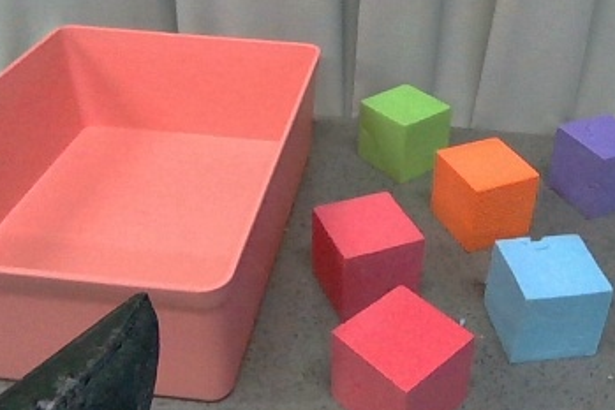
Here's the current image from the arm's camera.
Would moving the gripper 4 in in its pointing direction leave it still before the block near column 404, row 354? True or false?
True.
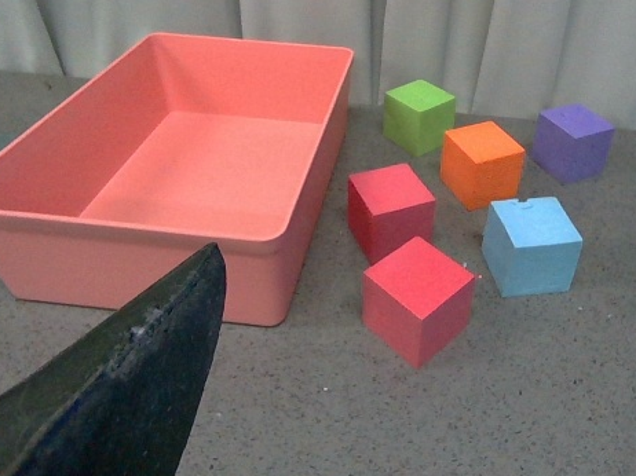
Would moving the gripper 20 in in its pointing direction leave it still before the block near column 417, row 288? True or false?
False.
